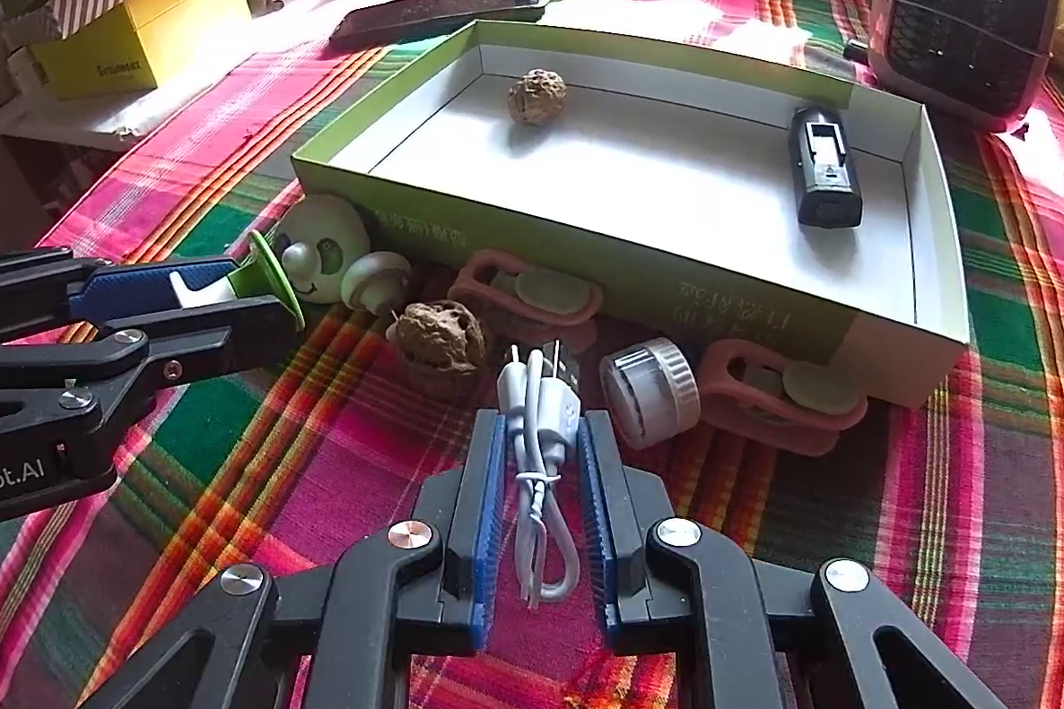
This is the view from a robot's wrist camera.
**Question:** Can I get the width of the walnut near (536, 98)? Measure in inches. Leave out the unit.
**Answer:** 1.1

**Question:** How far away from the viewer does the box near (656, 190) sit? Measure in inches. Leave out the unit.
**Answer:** 8.7

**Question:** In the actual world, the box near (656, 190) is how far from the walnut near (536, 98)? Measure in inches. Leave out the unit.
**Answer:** 2.8

